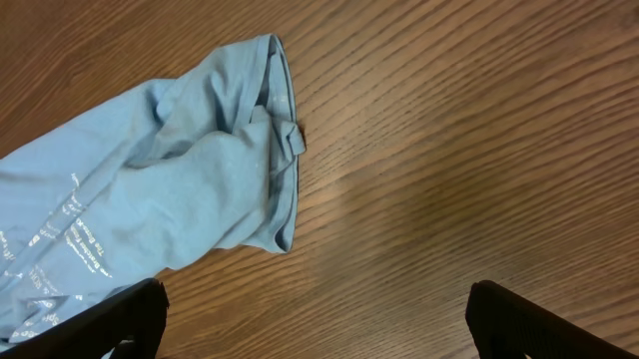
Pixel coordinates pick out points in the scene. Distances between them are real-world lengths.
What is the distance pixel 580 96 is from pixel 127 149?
358 millimetres

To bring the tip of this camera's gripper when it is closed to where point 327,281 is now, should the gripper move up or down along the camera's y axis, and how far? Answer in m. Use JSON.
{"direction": "down", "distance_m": 0.051}

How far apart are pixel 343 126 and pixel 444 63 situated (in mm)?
85

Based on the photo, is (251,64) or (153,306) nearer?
(153,306)

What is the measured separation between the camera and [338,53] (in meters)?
0.246

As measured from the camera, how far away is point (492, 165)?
9.08 inches

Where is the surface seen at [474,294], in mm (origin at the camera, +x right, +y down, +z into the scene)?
(45, 33, 92)

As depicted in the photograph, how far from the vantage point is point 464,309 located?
0.806 ft

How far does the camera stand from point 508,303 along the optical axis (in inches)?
3.00

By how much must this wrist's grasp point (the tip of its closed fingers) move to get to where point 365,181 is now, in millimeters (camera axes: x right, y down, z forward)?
(38, -32, 157)

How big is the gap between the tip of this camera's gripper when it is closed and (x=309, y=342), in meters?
0.212

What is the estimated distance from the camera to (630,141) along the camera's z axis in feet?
0.690

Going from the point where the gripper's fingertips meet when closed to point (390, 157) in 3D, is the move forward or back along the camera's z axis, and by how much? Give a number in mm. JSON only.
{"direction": "forward", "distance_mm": 151}

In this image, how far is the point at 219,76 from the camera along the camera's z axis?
268mm

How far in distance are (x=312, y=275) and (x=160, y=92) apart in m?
0.207

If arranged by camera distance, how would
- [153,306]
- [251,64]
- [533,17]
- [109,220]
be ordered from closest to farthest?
[153,306] < [533,17] < [251,64] < [109,220]

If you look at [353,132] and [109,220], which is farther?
[109,220]

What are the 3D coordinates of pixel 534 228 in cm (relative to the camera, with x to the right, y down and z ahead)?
(15.5, 3.6, 22.9)

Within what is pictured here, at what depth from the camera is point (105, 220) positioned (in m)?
0.301

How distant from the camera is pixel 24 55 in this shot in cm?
31.3

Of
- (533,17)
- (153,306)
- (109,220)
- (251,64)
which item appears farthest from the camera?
(109,220)

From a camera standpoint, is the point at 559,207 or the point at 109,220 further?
the point at 109,220

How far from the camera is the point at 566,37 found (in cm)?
21.2

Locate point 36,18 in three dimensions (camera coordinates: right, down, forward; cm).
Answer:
(-26.6, -15.2, 30.5)

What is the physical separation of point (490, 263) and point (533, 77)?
135 mm

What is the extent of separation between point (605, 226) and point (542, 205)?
0.041 meters

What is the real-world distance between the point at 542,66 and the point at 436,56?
0.069m
